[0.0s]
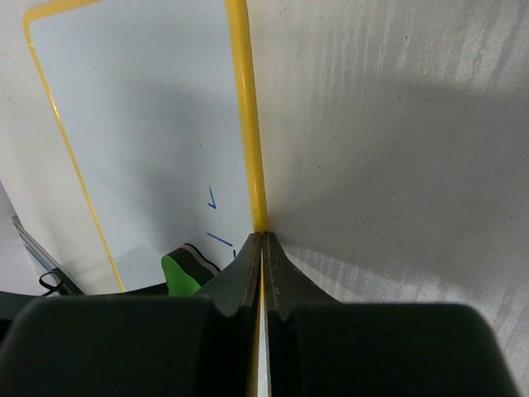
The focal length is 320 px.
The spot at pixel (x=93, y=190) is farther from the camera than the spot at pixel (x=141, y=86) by 105 millimeters.
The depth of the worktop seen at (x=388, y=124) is 96 millimeters.
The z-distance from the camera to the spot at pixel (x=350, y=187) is 113 millimeters.
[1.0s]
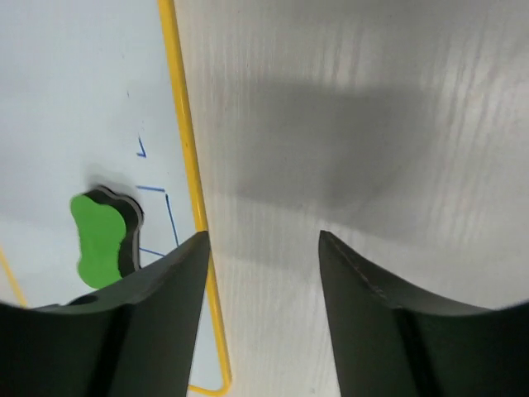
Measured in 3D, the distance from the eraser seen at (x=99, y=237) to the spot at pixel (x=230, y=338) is 110 millimeters.
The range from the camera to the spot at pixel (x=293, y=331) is 202 millimeters.
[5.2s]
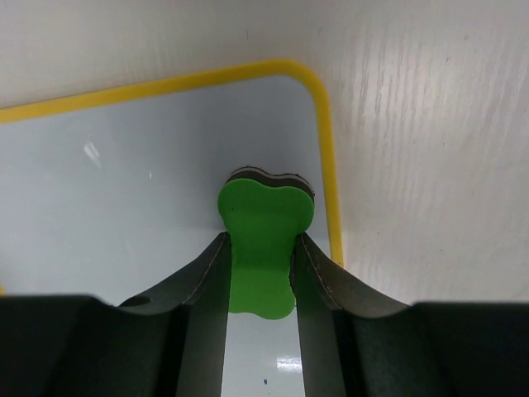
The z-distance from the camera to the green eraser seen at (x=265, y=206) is 133 millimeters.
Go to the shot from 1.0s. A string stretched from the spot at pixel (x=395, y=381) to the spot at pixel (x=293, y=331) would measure 143 millimeters.
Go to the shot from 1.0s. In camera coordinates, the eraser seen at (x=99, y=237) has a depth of 200 millimeters.
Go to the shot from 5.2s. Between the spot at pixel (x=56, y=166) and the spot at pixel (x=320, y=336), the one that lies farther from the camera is the spot at pixel (x=56, y=166).
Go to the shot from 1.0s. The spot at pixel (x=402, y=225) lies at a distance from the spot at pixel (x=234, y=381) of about 176 millimeters.
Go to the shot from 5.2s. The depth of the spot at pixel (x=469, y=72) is 124 millimeters.
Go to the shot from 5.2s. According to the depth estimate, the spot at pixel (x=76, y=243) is 178 millimeters from the camera.
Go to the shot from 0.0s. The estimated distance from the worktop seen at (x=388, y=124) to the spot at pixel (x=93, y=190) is 254 millimeters.
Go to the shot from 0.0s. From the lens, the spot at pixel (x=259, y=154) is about 135 millimeters away.
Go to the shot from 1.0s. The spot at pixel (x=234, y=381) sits 241 millimeters from the camera.
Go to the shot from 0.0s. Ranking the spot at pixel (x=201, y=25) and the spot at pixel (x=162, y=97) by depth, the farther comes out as the spot at pixel (x=162, y=97).
